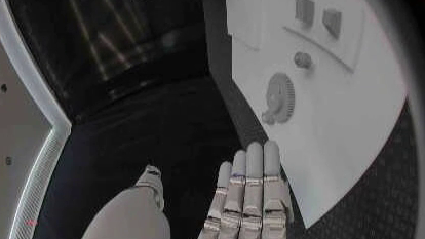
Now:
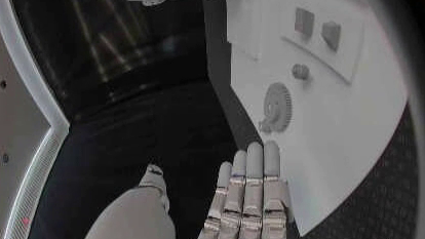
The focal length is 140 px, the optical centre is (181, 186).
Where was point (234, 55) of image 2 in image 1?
[235, 47]
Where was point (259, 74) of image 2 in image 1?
[260, 65]
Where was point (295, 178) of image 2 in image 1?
[299, 170]
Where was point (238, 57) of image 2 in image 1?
[239, 49]
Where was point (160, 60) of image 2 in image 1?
[160, 56]
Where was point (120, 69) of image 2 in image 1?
[120, 67]
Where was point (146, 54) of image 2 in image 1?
[146, 51]
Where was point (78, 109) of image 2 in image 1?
[79, 109]
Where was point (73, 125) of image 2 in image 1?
[74, 125]
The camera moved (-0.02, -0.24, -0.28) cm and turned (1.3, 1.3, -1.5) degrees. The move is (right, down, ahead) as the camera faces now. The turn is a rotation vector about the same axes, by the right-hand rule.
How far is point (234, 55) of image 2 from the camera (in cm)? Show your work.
Same point in image 1: (235, 47)
Lens distortion: too large to triangulate
Estimated depth ≈ 25.9 cm
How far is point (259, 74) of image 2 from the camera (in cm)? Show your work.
Same point in image 1: (260, 65)
Lens distortion: too large to triangulate
Estimated depth ≈ 19.5 cm
